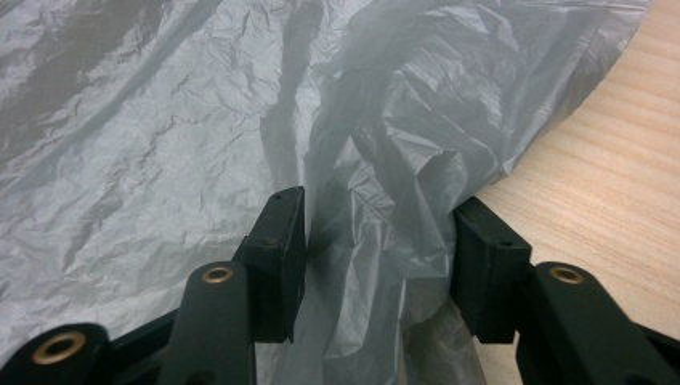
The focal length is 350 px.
Q1. Which one is farther, camera-wise: the surface at (x=430, y=137) or the surface at (x=246, y=119)? Answer in JSON.
A1. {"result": "surface at (x=246, y=119)"}

Q2. How far into the scene is the surface at (x=530, y=271), counting from the camera? In centimetres, please. Answer in JSON.
A2. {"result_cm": 7.1}

Q3. Please verify whether the lens is less than 10 cm from the surface at (x=201, y=103). Answer in JSON.
A3. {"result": false}

Q4. Distance of the surface at (x=319, y=252) from camera < 15 cm? Answer in JSON.
A4. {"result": true}

Q5. Which of these is closer to the viewer: the surface at (x=347, y=182) or the surface at (x=667, y=162)? Answer in JSON.
A5. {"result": "surface at (x=347, y=182)"}

